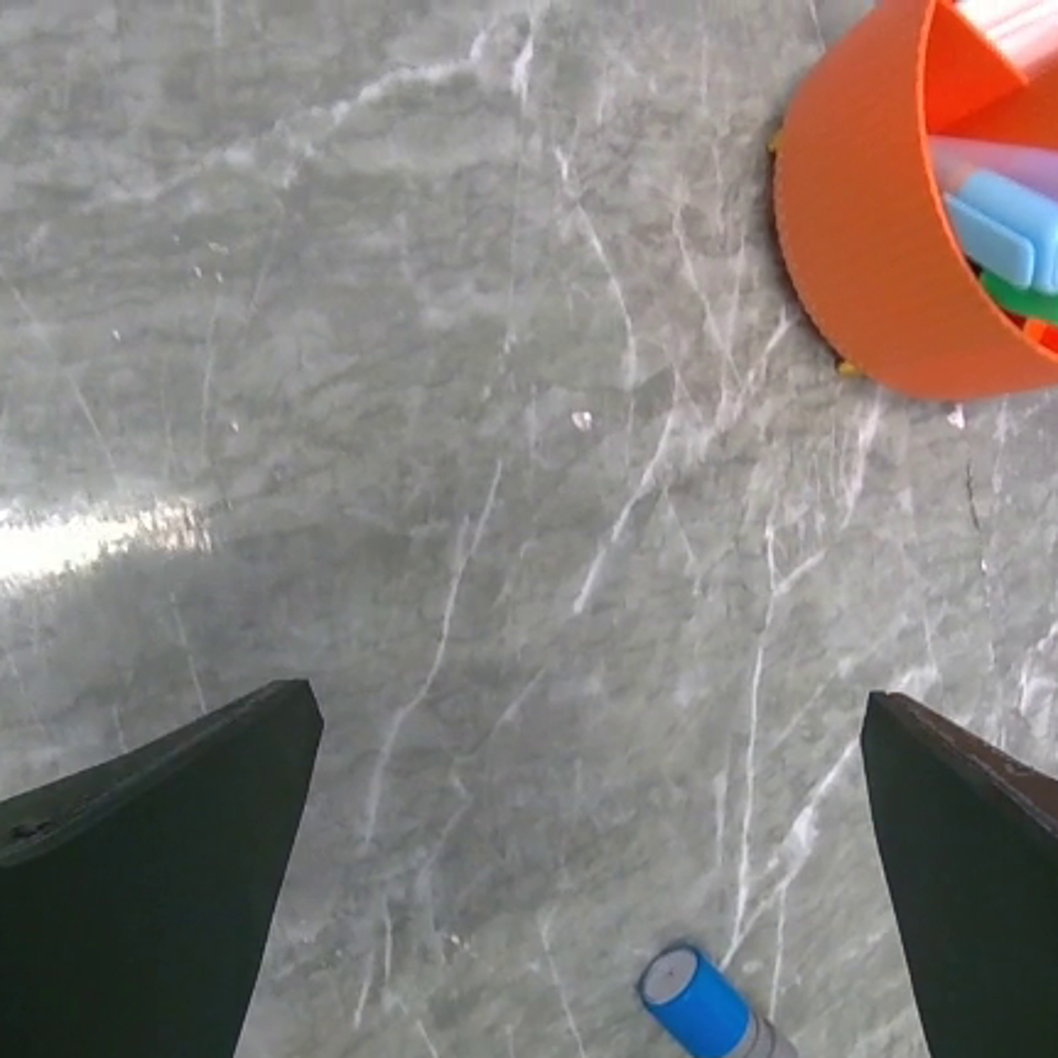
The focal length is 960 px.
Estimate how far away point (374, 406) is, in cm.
30.1
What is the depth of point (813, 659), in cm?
38.0
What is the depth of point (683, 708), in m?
0.353
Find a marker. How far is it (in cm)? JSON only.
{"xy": [1017, 234], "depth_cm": 26.3}
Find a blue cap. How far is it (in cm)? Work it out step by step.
Pixel: (686, 992)
Opposite edges: (655, 958), (735, 1049)
Span in pixels = √((735 − 655)² + (1049 − 958)²) = 121 px
True span ≈ 4.0 cm
Depth = focal length × true span ÷ span in pixels = 960 × 4.0 ÷ 121 = 31.7 cm
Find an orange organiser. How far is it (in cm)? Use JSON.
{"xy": [882, 276], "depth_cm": 31.1}
